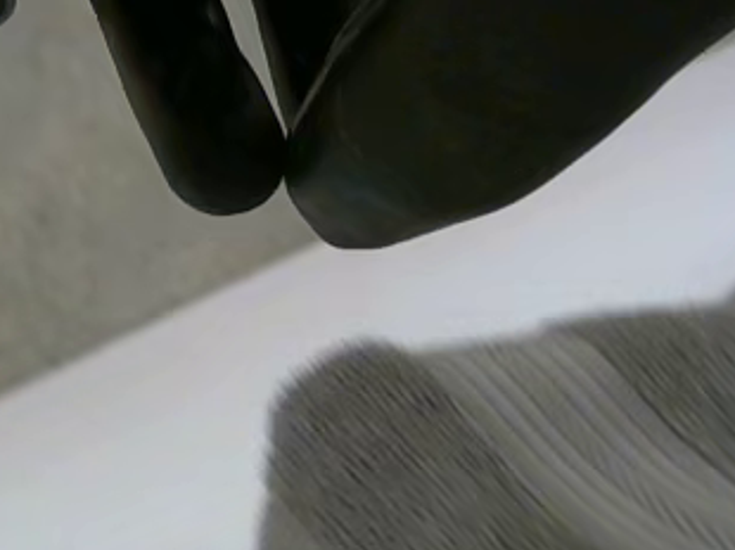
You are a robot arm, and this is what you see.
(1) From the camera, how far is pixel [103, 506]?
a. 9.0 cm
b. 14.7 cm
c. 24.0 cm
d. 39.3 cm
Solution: d
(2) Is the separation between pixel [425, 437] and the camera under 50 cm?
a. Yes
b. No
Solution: a
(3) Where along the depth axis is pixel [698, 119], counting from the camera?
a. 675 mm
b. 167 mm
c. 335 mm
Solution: a
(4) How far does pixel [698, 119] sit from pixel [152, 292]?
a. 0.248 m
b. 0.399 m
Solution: b
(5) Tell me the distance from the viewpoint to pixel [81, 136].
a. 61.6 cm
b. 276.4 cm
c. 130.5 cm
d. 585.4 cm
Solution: a
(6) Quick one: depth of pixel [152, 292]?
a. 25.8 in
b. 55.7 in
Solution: a
